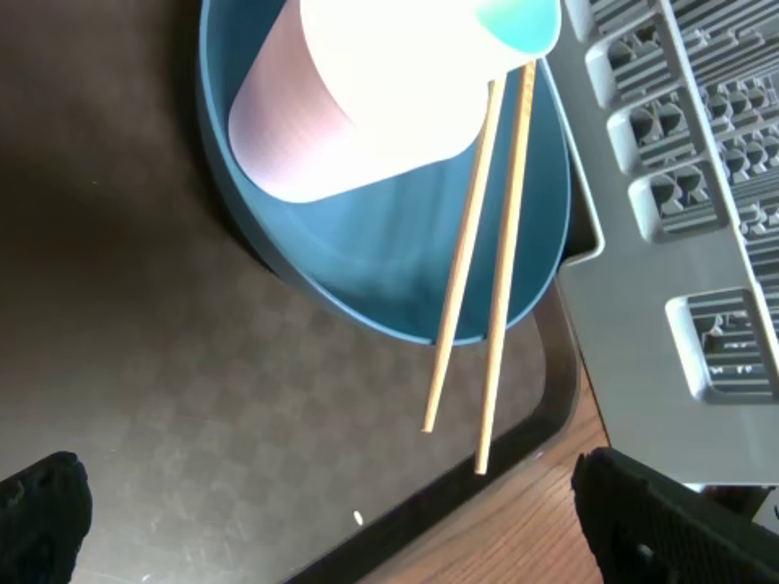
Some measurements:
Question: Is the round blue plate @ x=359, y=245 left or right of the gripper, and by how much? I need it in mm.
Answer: 15 right

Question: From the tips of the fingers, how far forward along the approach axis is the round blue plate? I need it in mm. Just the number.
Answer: 165

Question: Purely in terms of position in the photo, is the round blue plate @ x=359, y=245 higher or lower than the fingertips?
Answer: higher

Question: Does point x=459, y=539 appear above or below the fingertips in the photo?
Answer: below

